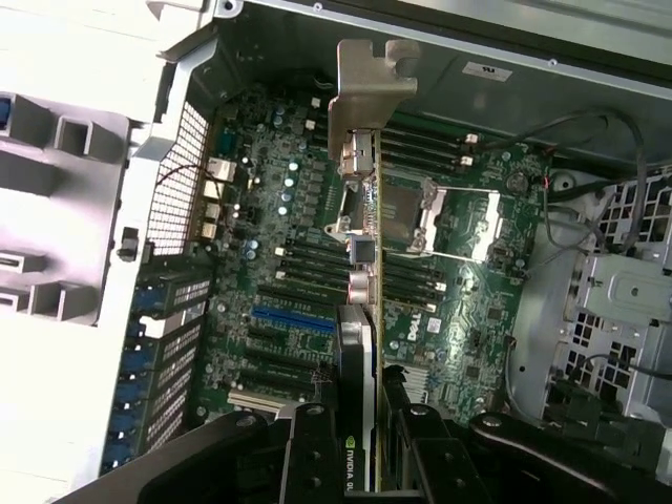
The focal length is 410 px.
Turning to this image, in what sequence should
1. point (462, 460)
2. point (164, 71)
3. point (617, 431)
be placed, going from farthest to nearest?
point (617, 431), point (164, 71), point (462, 460)

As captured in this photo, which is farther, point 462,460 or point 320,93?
point 320,93

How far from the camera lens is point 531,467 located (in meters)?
0.09

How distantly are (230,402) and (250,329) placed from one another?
73 millimetres

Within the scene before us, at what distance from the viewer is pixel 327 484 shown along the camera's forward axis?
76 millimetres

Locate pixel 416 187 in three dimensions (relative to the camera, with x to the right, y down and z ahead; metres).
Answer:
(0.075, -0.065, 0.383)

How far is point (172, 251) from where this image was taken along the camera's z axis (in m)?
0.32

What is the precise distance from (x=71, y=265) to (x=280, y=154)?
23.0cm

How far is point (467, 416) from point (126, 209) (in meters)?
0.34

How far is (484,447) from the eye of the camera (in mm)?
99

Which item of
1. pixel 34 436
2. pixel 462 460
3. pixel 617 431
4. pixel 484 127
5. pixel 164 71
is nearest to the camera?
pixel 462 460

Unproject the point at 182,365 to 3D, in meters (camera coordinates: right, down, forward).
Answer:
(-0.127, 0.090, 0.341)

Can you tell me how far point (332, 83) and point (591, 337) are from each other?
32.6 cm

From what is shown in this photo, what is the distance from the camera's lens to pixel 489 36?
0.767ft

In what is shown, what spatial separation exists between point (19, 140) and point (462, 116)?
0.40 meters

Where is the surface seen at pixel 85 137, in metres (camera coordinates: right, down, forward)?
(-0.229, -0.111, 0.377)

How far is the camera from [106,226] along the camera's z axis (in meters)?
0.40

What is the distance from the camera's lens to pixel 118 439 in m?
0.27

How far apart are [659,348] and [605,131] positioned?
173 millimetres

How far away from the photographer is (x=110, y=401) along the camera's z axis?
237mm

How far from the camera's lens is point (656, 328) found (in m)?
0.32

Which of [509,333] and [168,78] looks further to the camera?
[509,333]
